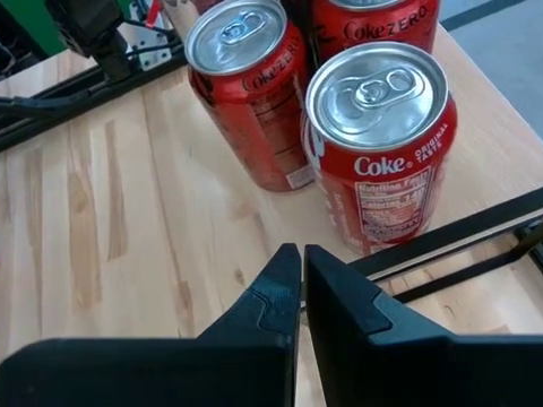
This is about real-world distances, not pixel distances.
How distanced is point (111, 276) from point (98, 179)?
0.155m

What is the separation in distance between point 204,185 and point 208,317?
6.56 inches

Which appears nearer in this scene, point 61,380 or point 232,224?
point 61,380

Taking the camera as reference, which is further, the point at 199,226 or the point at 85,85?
the point at 85,85

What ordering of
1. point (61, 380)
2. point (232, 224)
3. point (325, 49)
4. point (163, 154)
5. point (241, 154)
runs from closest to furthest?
1. point (61, 380)
2. point (325, 49)
3. point (241, 154)
4. point (232, 224)
5. point (163, 154)

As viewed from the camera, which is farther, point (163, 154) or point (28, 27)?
point (28, 27)

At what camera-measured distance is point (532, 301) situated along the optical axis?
1.070ft

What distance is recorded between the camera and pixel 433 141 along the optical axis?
137 millimetres

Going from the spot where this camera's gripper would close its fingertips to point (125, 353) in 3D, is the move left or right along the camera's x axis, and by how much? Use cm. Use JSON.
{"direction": "left", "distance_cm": 2.4}

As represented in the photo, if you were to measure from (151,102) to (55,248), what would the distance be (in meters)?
0.255

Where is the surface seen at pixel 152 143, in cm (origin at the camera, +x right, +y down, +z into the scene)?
(-17.5, -8.9, 53.7)

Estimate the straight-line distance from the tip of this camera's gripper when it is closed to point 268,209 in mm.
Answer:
332

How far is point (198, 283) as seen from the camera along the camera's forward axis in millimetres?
425

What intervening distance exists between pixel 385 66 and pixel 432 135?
36mm

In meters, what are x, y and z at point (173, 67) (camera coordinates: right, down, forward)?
(-0.157, -0.219, 0.585)

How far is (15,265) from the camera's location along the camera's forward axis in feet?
1.664

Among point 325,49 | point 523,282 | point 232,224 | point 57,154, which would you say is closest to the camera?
point 325,49

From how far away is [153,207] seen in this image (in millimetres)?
488

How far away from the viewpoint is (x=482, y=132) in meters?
0.252

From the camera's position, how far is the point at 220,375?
0.034 metres

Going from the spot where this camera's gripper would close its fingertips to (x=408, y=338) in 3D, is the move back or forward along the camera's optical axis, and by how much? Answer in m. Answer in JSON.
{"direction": "back", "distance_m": 0.052}

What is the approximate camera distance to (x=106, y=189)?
0.521m

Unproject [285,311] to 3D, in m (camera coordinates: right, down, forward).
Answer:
(0.003, 0.019, 0.067)

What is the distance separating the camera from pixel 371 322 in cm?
6.2

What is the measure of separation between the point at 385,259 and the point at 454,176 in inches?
3.38

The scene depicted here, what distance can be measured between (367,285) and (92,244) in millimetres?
486

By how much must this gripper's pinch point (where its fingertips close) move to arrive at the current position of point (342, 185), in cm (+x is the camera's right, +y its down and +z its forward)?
(1.9, -2.4, 4.4)
